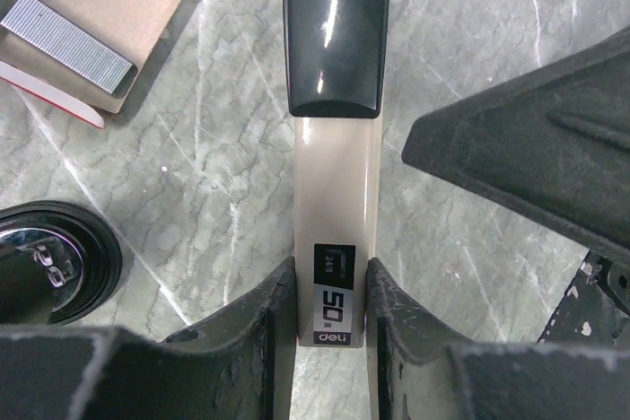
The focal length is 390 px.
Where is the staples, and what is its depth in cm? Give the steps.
Position in the image: (64, 40)
Edge pixels: (56, 59), (76, 26)
Size in pixels = sqrt((76 - 56)**2 + (59 - 26)**2) = 39 px
True size ~ 1.2 cm
Depth = focal length * true size / size in pixels = 390 * 1.2 / 39 = 12.0 cm
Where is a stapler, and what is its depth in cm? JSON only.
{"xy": [336, 180], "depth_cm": 11.5}
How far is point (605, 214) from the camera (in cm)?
8.8
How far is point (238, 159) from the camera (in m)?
0.152
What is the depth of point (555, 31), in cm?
21.3
